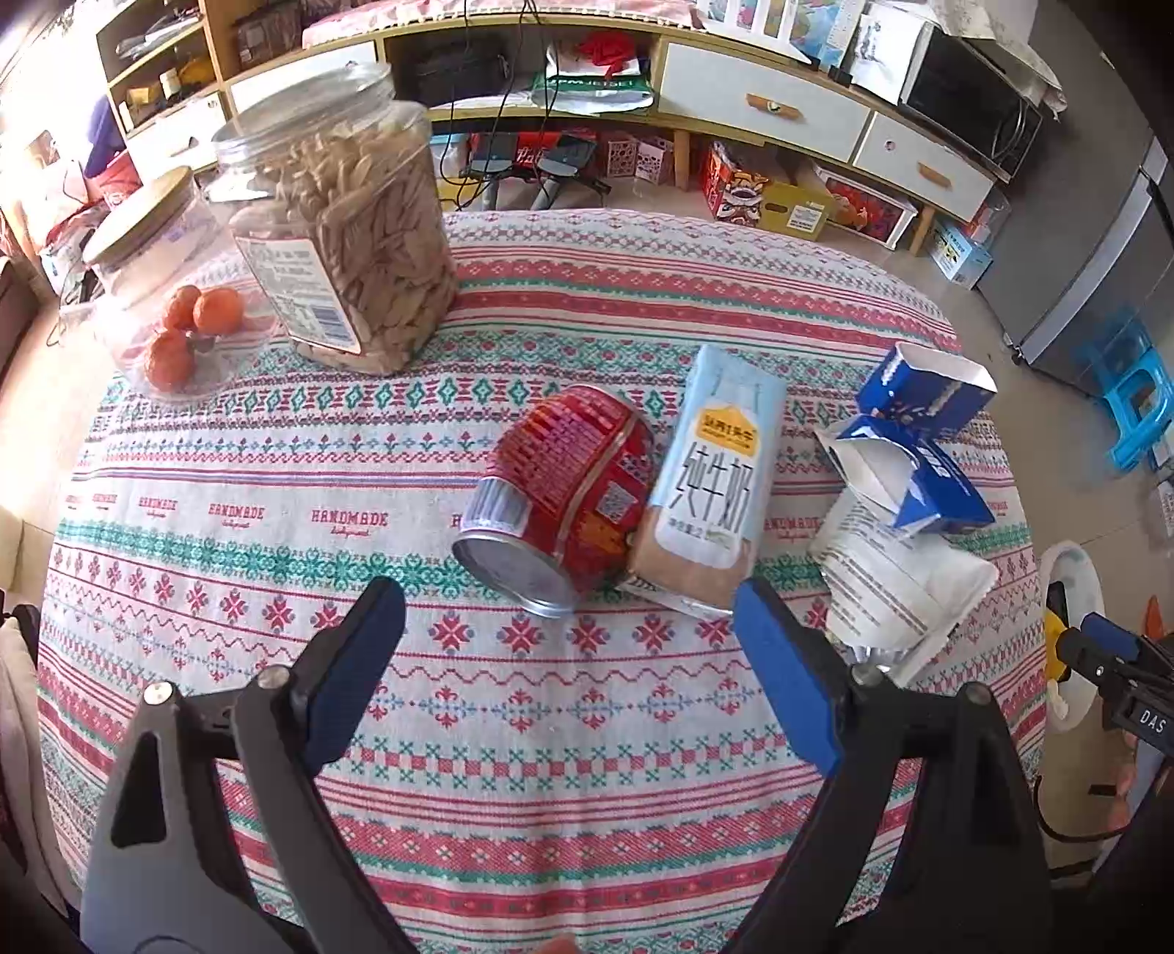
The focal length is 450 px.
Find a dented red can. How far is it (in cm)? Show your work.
Pixel: (560, 498)
Opposite edges: (515, 598), (614, 395)
Apparent size = √((614 - 515)² + (598 - 395)²) = 226 px
Physical size ≈ 8.8 cm
Distance = focal length · physical size / apparent size = 450 · 8.8 / 226 = 17.5 cm
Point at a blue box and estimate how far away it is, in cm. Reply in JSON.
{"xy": [927, 389], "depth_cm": 19.7}
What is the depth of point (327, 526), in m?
0.187
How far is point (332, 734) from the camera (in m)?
0.064
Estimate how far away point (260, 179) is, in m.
0.123
